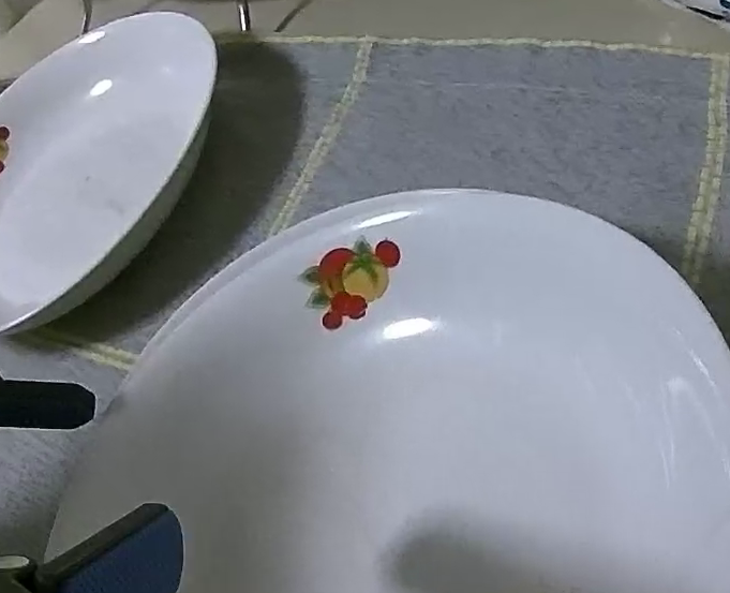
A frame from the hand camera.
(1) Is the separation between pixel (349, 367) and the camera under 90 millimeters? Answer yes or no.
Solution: no
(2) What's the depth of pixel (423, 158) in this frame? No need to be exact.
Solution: around 275 millimeters
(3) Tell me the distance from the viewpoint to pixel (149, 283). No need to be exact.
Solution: around 296 millimeters
